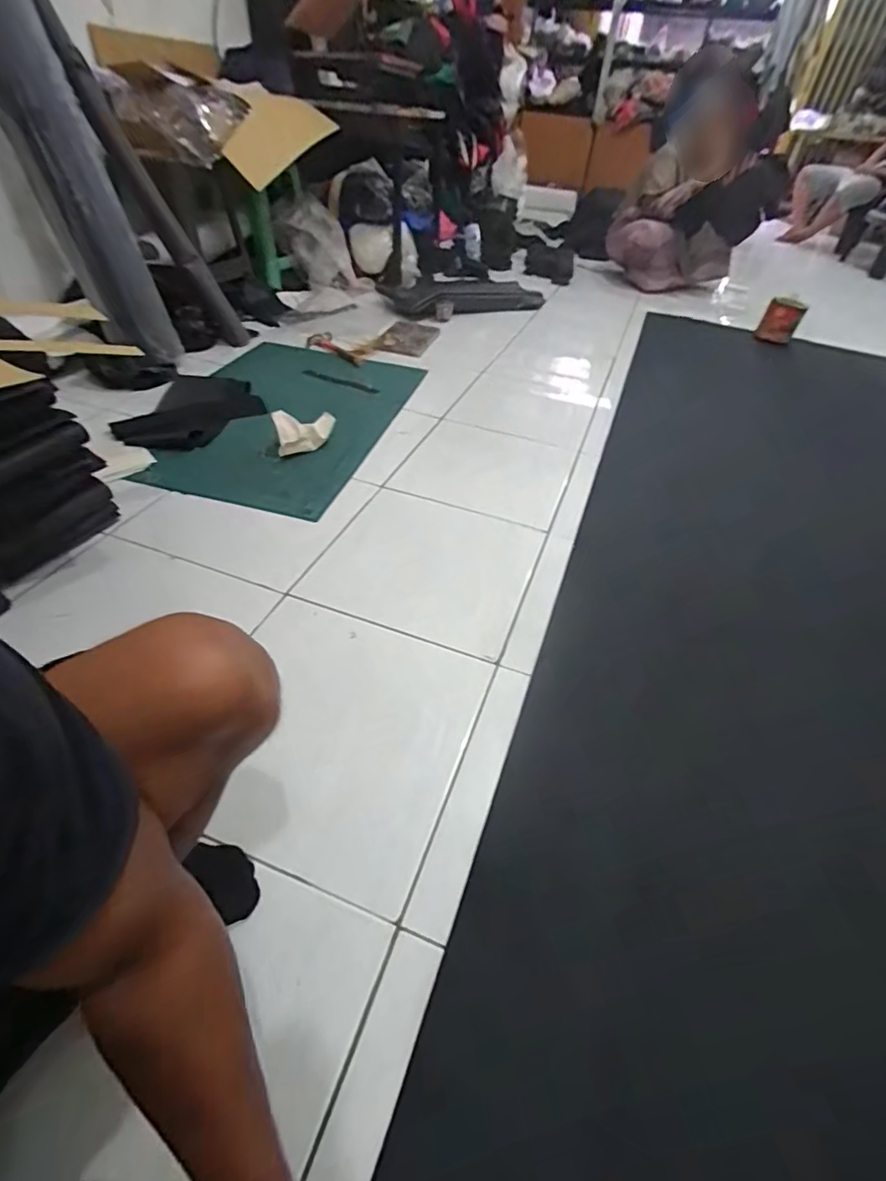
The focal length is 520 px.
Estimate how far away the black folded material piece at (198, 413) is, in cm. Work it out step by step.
Endpoints: (127, 445), (247, 382)
Real size ~ 35.6 cm
Size in pixels = sqrt((247 - 127)**2 + (445 - 382)**2) = 136 px
Depth = focal length * real size / size in pixels = 520 * 35.6 / 136 = 136.1 cm
